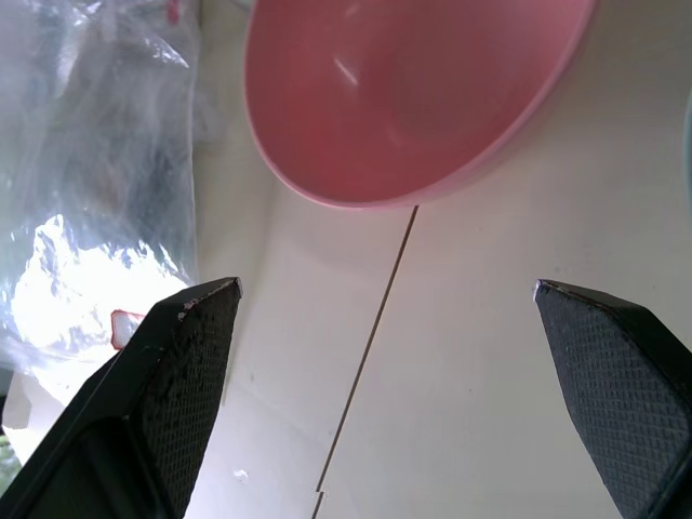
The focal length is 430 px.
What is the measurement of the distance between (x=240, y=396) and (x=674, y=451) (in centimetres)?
29.6

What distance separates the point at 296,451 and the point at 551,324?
235mm

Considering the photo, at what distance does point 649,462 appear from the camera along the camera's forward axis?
6.4 centimetres

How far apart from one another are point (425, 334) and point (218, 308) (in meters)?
0.161

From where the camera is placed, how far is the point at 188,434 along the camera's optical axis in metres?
0.070

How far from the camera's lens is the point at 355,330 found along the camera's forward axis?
257mm

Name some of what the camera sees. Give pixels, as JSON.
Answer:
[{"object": "pink bowl", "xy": [411, 97]}]

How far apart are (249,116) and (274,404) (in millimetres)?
195

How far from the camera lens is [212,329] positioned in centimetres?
8.1

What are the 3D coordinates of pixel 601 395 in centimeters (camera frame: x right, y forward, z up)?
(4.6, 7.5, -2.4)

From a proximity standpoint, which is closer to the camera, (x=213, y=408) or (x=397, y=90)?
(x=213, y=408)

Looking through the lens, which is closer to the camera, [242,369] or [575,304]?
[575,304]

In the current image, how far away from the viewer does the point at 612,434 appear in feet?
0.237

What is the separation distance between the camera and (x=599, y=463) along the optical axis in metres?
0.077

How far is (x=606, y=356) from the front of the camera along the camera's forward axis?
0.074 metres

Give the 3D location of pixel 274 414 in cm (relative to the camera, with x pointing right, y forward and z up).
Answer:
(-5.0, 29.8, -10.8)

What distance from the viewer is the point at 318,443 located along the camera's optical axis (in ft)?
0.896
